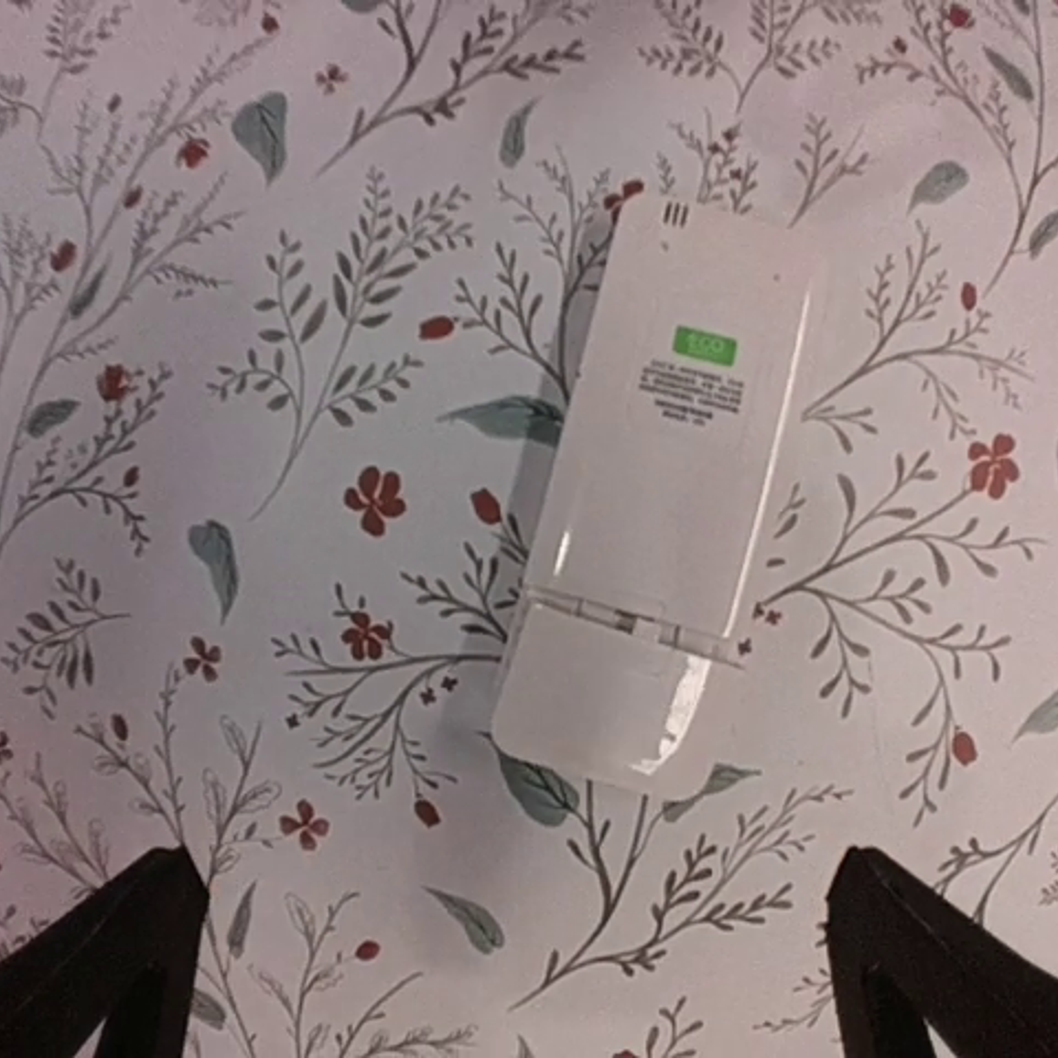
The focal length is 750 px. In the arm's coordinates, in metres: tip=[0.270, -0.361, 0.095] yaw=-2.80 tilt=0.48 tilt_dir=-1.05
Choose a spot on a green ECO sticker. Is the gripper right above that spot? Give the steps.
Green ECO sticker: pixel (706, 347)
Spot straight below the gripper: (545, 752)
Offset right in the image: about 0.038 m
Offset up in the image: about 0.095 m
Image right, in the arm's axes = (cos(yaw), sin(yaw)) = (cos(-2.80), sin(-2.80)) = (-0.942, -0.335)
Image up, in the arm's axes = (-sin(yaw), cos(yaw)) = (0.335, -0.942)
Move = offset right * image right + offset up * image up = 0.038 * (-0.942, -0.335) + 0.095 * (0.335, -0.942) = (-0.004, -0.102) m
New position = tip + move = (0.270, -0.361) + (-0.004, -0.102) = (0.266, -0.463) m
Distance to move = sqrt((-0.004)^2 + (-0.102)^2) = 0.102 m
Lined up (within 0.02 m)? 0.102 >= 0.02, so no
